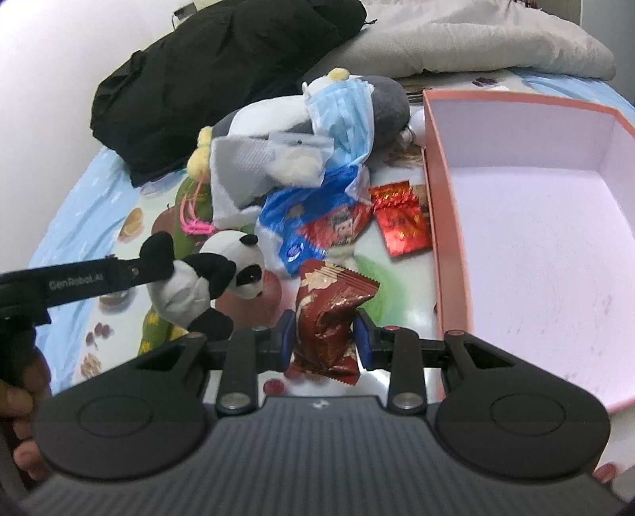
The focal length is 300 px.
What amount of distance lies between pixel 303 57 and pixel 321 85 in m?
0.139

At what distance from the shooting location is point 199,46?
465 mm

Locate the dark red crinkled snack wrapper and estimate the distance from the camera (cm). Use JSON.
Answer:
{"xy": [329, 317], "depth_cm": 12.9}

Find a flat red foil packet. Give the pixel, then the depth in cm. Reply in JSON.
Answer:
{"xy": [400, 222], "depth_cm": 31.9}

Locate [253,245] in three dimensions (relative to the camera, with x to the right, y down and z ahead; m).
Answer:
(-0.057, 0.000, 0.241)

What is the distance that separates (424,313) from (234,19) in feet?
2.041

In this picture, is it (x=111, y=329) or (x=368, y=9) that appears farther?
(x=368, y=9)

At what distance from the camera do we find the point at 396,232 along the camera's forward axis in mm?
313

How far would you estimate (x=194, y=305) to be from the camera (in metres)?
0.209

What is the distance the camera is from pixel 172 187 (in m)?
0.498

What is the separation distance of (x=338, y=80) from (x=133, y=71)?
48.6 cm

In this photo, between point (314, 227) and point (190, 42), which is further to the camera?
point (190, 42)

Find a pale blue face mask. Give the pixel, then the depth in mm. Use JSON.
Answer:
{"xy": [341, 115], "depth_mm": 336}

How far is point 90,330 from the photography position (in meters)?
0.341

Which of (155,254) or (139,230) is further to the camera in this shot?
(139,230)

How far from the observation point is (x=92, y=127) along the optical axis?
50.0 centimetres

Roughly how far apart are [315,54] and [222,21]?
243 mm

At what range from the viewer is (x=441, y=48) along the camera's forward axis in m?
0.446

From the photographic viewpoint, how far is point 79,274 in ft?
0.385

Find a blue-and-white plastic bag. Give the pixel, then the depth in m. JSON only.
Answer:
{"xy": [294, 222], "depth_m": 0.332}

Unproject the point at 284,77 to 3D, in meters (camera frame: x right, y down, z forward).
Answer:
(-0.067, -0.297, 0.459)

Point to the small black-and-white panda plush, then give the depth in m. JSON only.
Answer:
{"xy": [206, 278], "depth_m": 0.219}
